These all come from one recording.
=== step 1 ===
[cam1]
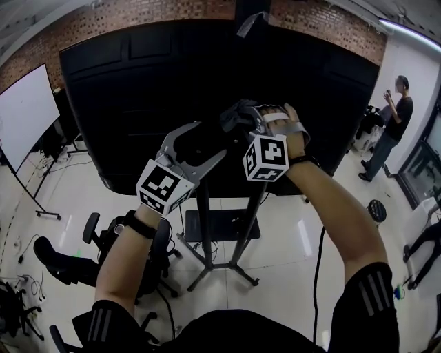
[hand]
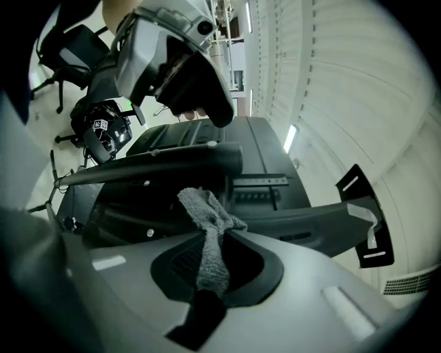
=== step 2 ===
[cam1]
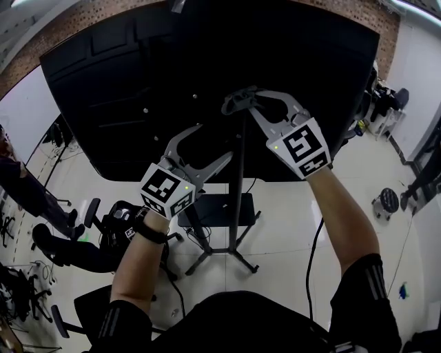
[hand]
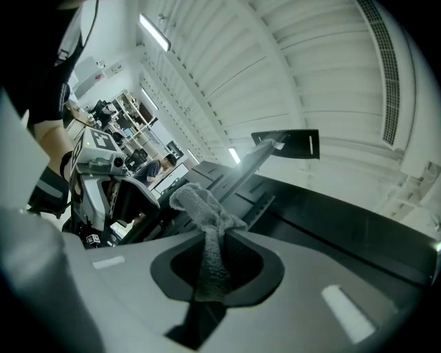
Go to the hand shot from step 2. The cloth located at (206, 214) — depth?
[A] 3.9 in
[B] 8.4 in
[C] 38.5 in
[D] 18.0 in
[A] 3.9 in
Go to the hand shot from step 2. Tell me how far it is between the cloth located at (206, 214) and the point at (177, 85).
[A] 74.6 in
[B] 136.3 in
[B] 136.3 in
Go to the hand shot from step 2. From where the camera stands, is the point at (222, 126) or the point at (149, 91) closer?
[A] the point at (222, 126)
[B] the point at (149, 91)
[A] the point at (222, 126)
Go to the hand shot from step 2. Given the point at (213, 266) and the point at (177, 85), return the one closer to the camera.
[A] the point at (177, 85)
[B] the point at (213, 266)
[B] the point at (213, 266)
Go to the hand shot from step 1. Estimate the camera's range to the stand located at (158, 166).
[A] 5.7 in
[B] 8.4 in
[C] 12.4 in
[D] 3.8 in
[A] 5.7 in
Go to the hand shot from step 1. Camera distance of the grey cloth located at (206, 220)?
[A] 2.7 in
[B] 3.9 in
[B] 3.9 in
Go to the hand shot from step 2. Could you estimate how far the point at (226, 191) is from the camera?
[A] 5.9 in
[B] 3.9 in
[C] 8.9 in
[C] 8.9 in
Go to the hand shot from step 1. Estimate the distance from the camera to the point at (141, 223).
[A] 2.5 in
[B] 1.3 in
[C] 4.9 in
[C] 4.9 in
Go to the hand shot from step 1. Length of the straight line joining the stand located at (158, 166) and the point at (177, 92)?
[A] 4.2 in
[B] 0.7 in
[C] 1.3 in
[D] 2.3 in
[A] 4.2 in
